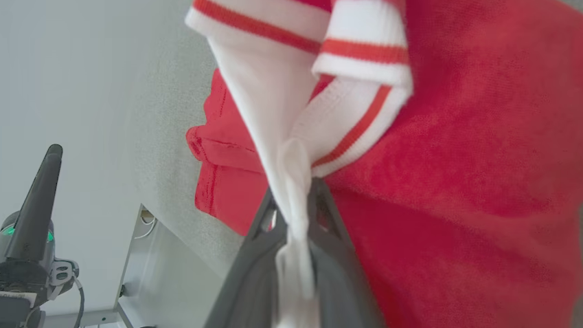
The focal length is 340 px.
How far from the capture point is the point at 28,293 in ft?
0.912

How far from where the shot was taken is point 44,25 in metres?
0.735

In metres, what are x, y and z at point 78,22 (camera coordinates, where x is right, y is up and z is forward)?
(-0.491, 0.326, 0.774)

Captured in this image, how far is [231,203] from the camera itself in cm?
25.0

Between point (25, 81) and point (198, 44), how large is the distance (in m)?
0.592

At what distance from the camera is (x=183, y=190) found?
1.265ft

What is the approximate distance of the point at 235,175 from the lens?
0.800 ft

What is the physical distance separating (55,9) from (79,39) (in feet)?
0.247

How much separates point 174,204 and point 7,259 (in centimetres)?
16.2

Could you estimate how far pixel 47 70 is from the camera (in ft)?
2.499

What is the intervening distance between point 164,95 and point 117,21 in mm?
482

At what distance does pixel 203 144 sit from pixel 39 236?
0.472 ft

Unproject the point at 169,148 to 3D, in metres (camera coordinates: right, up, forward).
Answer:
(-0.156, 0.020, 0.436)

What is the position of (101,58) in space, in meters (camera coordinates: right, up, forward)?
(-0.454, 0.253, 0.811)

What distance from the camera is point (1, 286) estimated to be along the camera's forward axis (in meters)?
0.269

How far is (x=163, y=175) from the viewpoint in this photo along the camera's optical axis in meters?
0.438

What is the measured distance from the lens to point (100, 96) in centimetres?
82.3

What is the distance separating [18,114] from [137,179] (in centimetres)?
47.7
